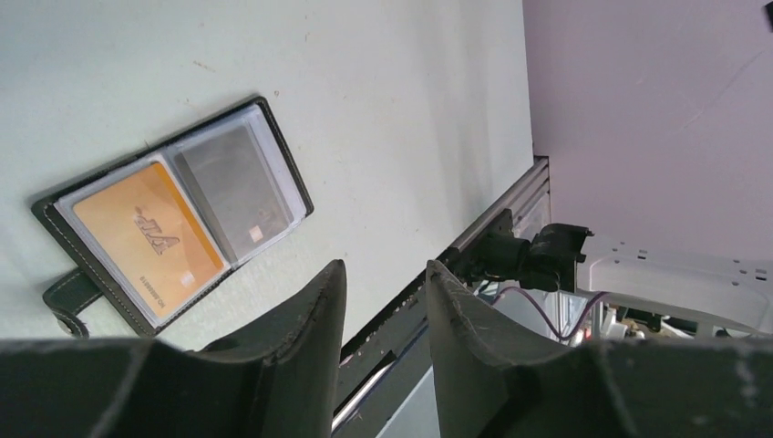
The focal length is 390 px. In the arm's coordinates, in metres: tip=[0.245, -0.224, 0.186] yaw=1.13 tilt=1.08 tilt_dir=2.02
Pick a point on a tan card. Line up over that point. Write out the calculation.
Tan card: at (138, 218)
Going straight down, the gripper lands at: (188, 227)
Error right in the image ≈ -0.028 m
Error up in the image ≈ 0.009 m
Image right, in the arm's axes = (cos(yaw), sin(yaw)) = (cos(1.13), sin(1.13)) = (0.427, 0.904)
Image up, in the arm's axes = (-sin(yaw), cos(yaw)) = (-0.904, 0.427)
Move = error right × image right + error up × image up = -0.028 × (0.427, 0.904) + 0.009 × (-0.904, 0.427) = (-0.020, -0.021) m
Target = tip + move = (0.245, -0.224) + (-0.020, -0.021) = (0.225, -0.245) m
Distance to move = √((-0.020)² + (-0.021)²) = 0.029 m
Already lined up (within 0.02 m)? 0.029 ≥ 0.02, so no
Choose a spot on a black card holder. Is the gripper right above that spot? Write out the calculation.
Black card holder: at (71, 294)
Going straight down, the gripper lands at: (188, 227)
Error right in the image ≈ -0.064 m
Error up in the image ≈ -0.031 m
Image right, in the arm's axes = (cos(yaw), sin(yaw)) = (cos(1.13), sin(1.13)) = (0.427, 0.904)
Image up, in the arm's axes = (-sin(yaw), cos(yaw)) = (-0.904, 0.427)
Move = error right × image right + error up × image up = -0.064 × (0.427, 0.904) + (-0.031) × (-0.904, 0.427) = (0.001, -0.071) m
Target = tip + move = (0.245, -0.224) + (0.001, -0.071) = (0.246, -0.295) m
Distance to move = √(0.001² + (-0.071)²) = 0.071 m
Lined up (within 0.02 m)? 0.071 ≥ 0.02, so no
